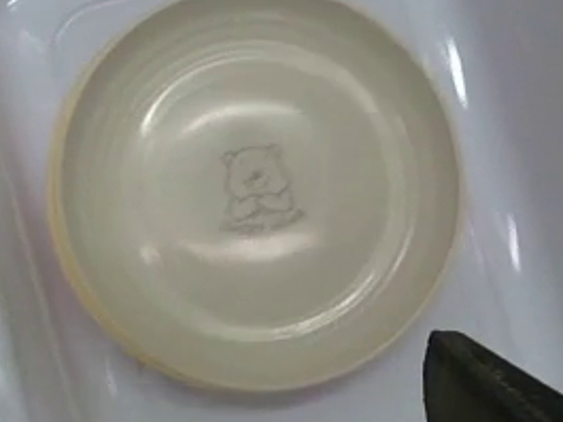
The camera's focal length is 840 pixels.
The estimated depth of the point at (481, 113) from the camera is 478 mm.
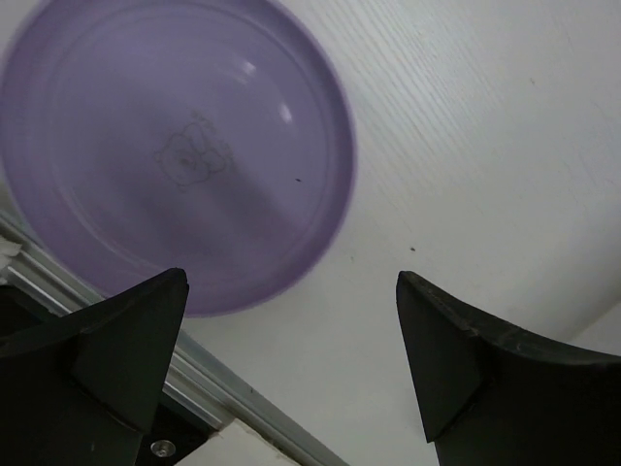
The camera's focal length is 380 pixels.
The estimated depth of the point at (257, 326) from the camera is 290 mm.
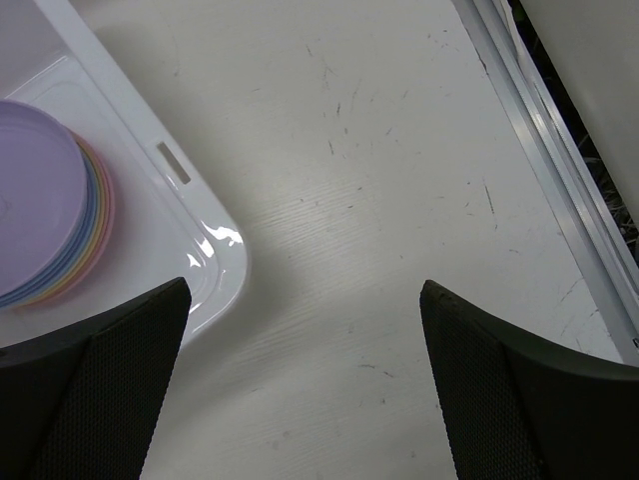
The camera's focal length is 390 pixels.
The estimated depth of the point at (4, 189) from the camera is 380 mm.
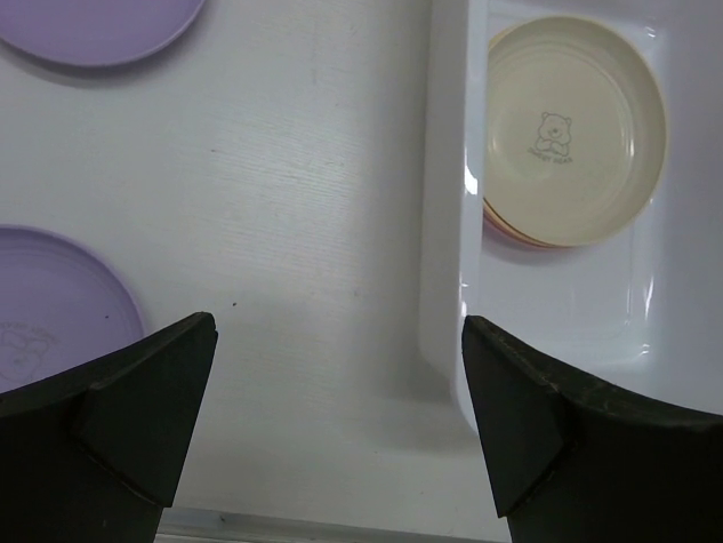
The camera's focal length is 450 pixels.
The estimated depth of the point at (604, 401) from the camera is 77 mm.
